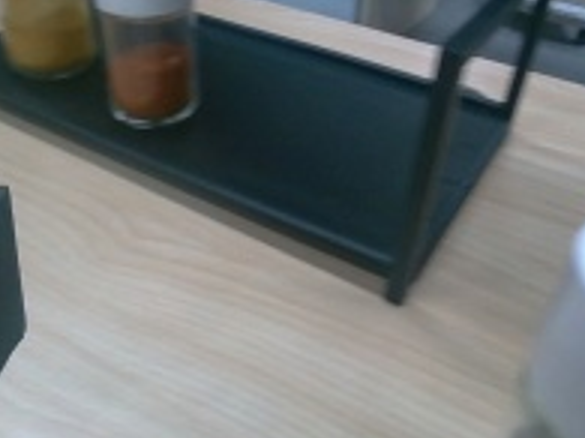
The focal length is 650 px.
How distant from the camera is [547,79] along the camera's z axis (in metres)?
0.569

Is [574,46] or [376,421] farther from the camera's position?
[574,46]

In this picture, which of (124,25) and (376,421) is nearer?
(376,421)

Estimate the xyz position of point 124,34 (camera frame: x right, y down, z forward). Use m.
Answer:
(-0.105, -0.115, 0.397)

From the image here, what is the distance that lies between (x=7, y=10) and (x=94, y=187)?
0.172 m

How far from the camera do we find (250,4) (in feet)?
2.210

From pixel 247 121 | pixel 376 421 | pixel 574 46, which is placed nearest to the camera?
pixel 376 421

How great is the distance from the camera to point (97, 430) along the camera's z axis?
27.2 centimetres

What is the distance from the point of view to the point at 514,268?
1.192 feet

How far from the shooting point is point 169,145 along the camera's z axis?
0.423 metres

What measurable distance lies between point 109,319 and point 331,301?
11.0cm

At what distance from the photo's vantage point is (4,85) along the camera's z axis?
47.6 cm

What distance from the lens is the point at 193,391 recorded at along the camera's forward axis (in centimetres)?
28.9

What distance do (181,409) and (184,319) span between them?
0.051 meters

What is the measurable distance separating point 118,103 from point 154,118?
0.088 ft

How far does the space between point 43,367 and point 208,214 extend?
13.1 centimetres

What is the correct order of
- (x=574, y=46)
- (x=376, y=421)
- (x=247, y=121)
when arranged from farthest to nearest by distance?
(x=574, y=46), (x=247, y=121), (x=376, y=421)

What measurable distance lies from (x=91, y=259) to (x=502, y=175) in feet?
0.880

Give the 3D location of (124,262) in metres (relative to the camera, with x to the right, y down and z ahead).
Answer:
(-0.090, 0.023, 0.351)

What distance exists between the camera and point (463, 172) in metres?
0.418

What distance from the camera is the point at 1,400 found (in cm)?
28.0

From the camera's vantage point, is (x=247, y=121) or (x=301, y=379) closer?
(x=301, y=379)

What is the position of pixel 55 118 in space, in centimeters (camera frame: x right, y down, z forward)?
(-16.4, -7.0, 44.3)
